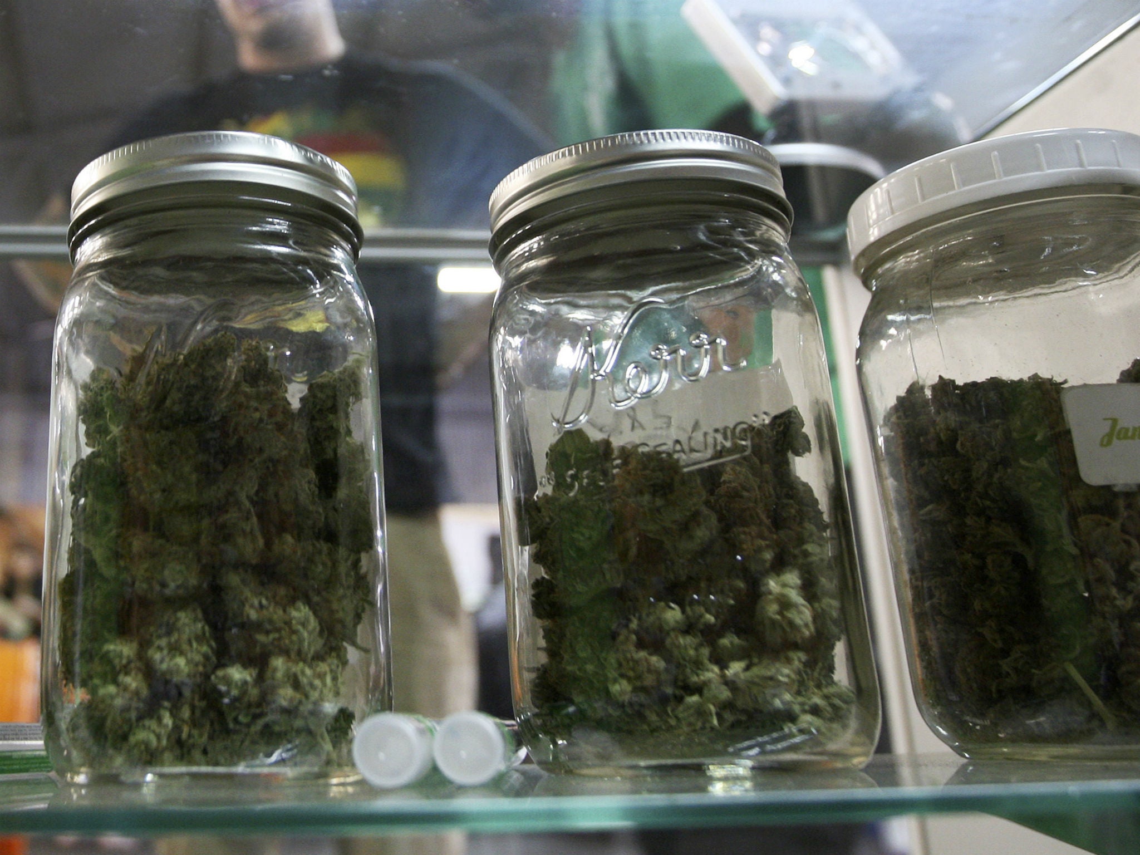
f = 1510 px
Between the spot at (1059,355) and the white plastic lid at pixel (392,749), the one that comes first in depth is the white plastic lid at pixel (392,749).
Comparing how far the screw-top metal lid at pixel (634,173) and the spot at (10,80) are from the camera, the farther is the spot at (10,80).
The glass mason jar at pixel (211,470) has a depth from the camera of 16.7 inches.
The spot at (761,491) is at a depth of 16.9 inches.
